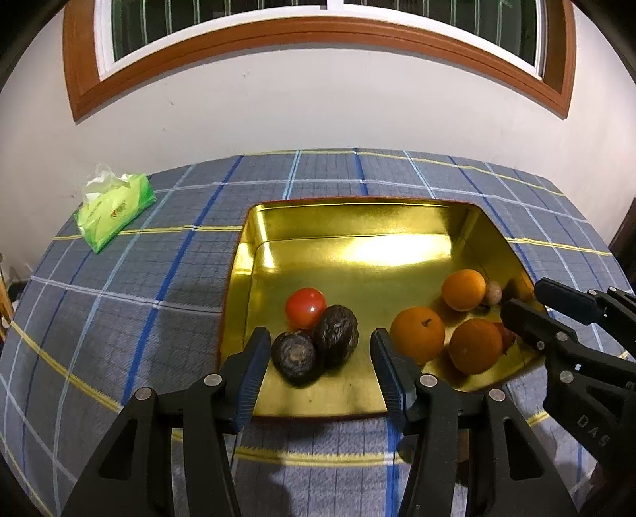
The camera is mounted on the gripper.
Which object, the green tissue pack at pixel (113,215) or the tabletop at pixel (139,278), has more distance to the camera?
1: the tabletop 2: the green tissue pack
2
Which has more distance from the camera: the square metal tin at pixel (358,239) or the surface at (258,471)?
1: the square metal tin at pixel (358,239) 2: the surface at (258,471)
1
Give the depth of the surface at (346,101) relative to the camera.
1: 0.237 m 2: 0.450 m
2
